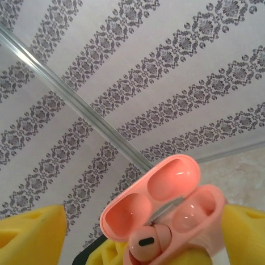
How far do I need to slide sideways to line up with the case at (199,211)? Round it.
Just about 3 cm right.
Can you tell how far the case at (199,211) is from the camera? Round it.
Looks like 11 cm.
